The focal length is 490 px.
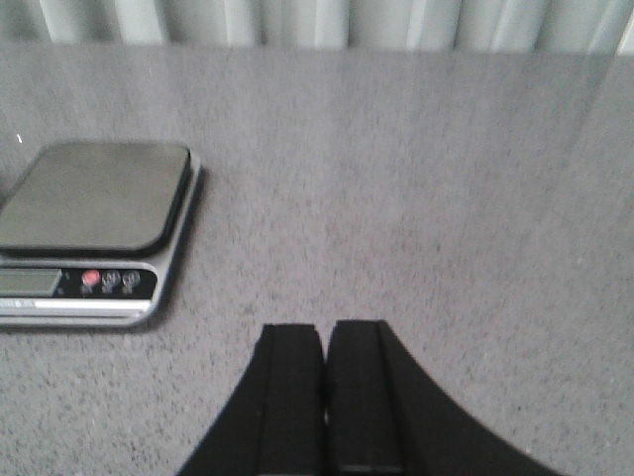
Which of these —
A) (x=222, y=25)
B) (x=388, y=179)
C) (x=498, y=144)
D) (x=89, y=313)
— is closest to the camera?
(x=89, y=313)

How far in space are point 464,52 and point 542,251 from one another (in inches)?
15.87

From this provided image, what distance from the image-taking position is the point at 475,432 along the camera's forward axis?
0.076 meters

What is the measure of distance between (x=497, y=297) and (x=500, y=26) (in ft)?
1.581

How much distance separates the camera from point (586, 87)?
0.636 meters

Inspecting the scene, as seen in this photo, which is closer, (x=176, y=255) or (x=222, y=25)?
(x=176, y=255)

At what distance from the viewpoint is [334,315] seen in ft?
1.200

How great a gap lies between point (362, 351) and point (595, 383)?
0.297 m

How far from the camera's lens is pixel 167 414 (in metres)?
0.309

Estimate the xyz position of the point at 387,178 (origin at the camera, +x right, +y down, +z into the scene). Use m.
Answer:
(0.074, -0.049, 0.489)

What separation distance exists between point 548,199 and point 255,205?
279 millimetres

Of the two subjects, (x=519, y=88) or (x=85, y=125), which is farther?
(x=519, y=88)

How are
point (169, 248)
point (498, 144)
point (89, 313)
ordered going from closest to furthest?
1. point (89, 313)
2. point (169, 248)
3. point (498, 144)

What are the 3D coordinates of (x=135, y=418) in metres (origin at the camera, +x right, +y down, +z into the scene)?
(-0.111, 0.120, 0.307)

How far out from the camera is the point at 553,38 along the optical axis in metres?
0.717

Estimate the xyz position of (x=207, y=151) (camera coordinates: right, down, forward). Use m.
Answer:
(-0.113, -0.080, 0.519)

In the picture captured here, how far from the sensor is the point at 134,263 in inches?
14.60

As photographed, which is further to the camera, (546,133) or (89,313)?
(546,133)

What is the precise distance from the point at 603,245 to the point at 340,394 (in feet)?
1.356

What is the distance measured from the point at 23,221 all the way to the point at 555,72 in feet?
2.148

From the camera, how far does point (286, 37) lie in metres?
0.724

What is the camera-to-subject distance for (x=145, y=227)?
0.382 metres

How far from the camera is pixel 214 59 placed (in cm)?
68.8
